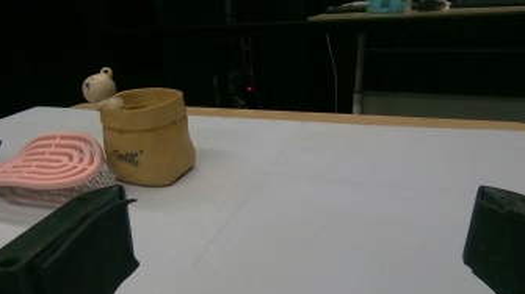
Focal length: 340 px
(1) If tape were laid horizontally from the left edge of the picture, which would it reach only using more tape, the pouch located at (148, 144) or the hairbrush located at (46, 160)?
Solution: The pouch.
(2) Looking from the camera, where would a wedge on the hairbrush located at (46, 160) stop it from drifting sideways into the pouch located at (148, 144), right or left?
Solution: Right.
